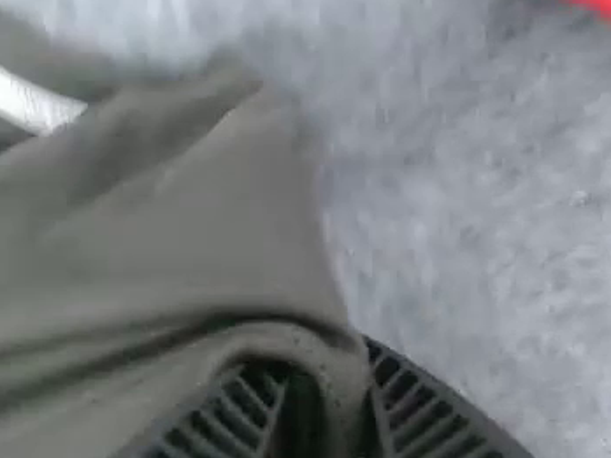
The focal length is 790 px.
Operator: Distance from camera to point (590, 186): does it exceed 60 cm? (yes/no)
Robot: No.
Operator: does point (399, 111) exceed 60 cm in distance from the camera
(yes/no)
Robot: No.
Operator: depth of point (346, 250)
[centimetres] Reply in plain English.
Robot: Around 26.2 cm.
Operator: Work out which of point (171, 141) and point (313, 350) is closer to the camera. Reply in plain English.
Robot: Point (313, 350) is in front.
Operator: Is point (604, 200) nearer than 20 cm to the camera or not? (yes/no)
Robot: No.
Operator: How far off is point (567, 350) from whoever took this picture in centimetres? Reply in plain English.
Robot: Point (567, 350) sits about 24.7 cm away.
Operator: Point (604, 200) to point (399, 111), how far in centimetres? Reply in plain English.
Robot: Looks like 7.4 cm.
